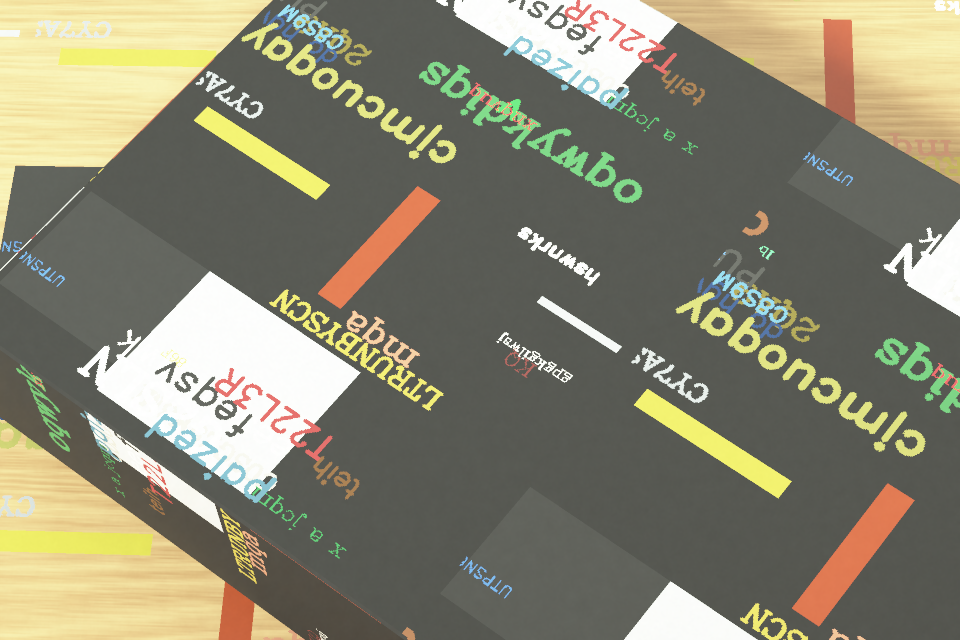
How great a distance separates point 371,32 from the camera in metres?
0.684

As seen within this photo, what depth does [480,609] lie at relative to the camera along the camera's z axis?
0.591m

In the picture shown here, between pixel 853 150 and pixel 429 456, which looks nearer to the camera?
pixel 429 456

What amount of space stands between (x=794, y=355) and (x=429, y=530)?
0.106m

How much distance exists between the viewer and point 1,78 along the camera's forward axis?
0.753 meters

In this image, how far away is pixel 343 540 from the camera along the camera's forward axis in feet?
1.977

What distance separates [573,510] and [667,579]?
1.18 inches

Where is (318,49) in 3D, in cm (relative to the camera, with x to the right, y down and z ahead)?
(-4.6, -7.7, 68.2)

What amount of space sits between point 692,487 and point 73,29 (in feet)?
0.903

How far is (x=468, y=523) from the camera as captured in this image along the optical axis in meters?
0.603

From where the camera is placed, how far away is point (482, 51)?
26.73 inches

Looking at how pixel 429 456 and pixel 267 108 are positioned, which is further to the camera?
pixel 267 108

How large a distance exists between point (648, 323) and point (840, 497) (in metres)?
0.070

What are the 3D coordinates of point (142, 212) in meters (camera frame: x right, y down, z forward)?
(-0.092, -0.029, 0.656)

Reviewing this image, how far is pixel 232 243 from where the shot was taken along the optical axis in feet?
2.130

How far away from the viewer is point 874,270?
2.088 feet

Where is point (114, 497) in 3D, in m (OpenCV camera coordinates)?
(-0.102, 0.050, 0.672)

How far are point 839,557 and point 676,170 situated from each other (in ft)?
0.400

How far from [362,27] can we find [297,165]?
0.164 ft

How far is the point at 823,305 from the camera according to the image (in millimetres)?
631
